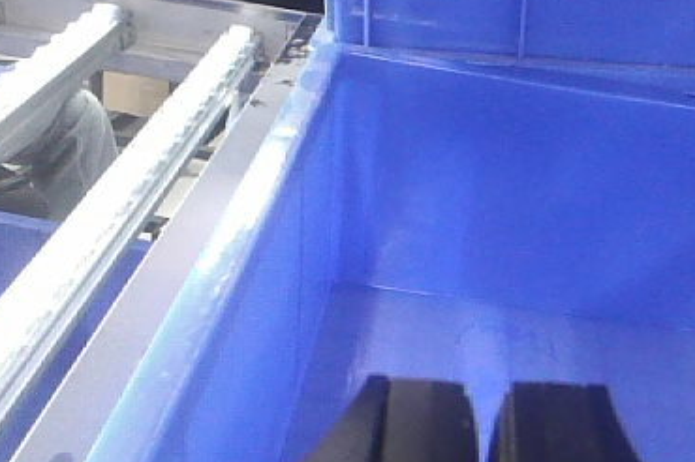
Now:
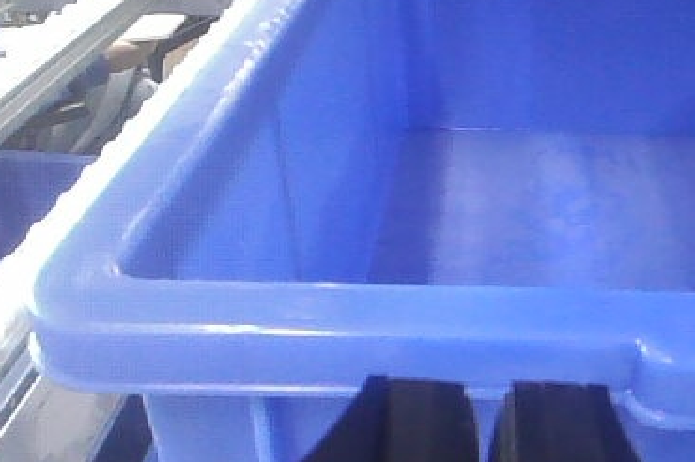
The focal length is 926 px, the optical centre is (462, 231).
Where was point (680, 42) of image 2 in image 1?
[613, 238]
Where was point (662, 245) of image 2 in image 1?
hidden
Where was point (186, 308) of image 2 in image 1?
out of view
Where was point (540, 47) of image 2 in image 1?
[476, 225]
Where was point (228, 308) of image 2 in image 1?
out of view
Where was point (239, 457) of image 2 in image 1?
out of view
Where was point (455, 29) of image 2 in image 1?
[395, 198]
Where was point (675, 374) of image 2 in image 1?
out of view
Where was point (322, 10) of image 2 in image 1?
[254, 277]
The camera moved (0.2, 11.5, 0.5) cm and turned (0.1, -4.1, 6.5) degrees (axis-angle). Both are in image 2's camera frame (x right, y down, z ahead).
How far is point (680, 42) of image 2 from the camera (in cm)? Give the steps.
In image 1: (613, 238)
Lens distortion: small
Without the rotation = (613, 238) rotated by (-0.1, 4.1, -6.5) degrees = (682, 219)
Parallax in y = 219 − 42 = 177 px
Pixels from centre = 219 − 231 = -12 px
Depth = (focal length × move down − pixels from centre × move ahead) / parallax = (926 × 11.5 − (-12) × 0.5) / 177 = (10649 − (-6)) / 177 = 10655 / 177 = 60.2 cm
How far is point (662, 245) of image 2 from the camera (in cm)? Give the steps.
In image 1: hidden, so can't triangulate
Estimated depth ≈ 52.3 cm
